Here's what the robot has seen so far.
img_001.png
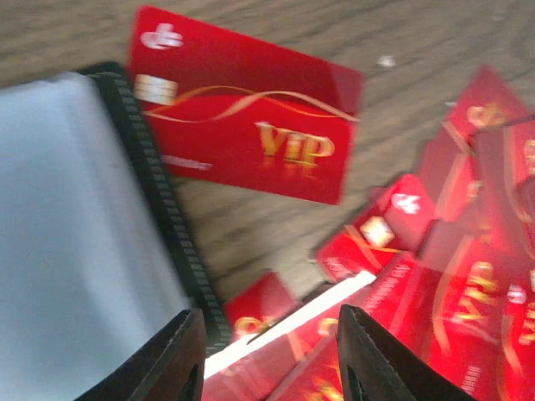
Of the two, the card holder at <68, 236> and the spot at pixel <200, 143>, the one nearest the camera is the card holder at <68, 236>.
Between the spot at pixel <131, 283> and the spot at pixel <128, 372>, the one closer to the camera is the spot at pixel <128, 372>.
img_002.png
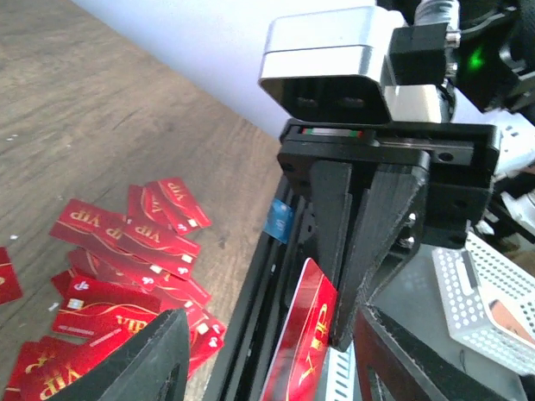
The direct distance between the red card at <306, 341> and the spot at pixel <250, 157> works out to 0.497 m.
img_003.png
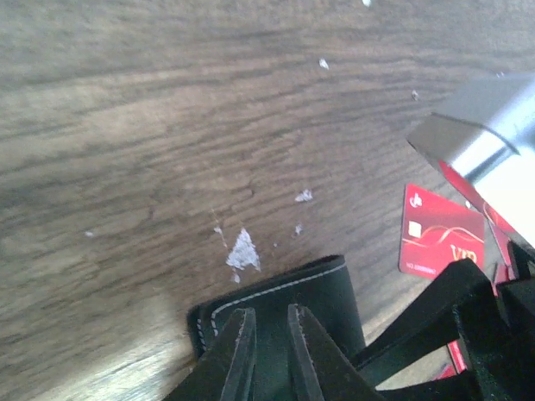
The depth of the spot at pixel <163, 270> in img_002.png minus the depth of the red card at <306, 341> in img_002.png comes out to 0.252 m.
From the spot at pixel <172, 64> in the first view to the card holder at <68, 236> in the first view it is 0.065 m.
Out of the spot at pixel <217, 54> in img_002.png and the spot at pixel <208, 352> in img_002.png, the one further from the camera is the spot at pixel <217, 54> in img_002.png.
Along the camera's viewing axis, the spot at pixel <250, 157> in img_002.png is 0.595 m out.
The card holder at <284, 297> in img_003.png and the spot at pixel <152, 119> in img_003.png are 0.089 m apart.
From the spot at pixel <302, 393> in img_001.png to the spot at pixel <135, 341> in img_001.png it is 0.067 m.
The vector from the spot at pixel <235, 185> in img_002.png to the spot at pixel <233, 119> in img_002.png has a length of 0.179 m.
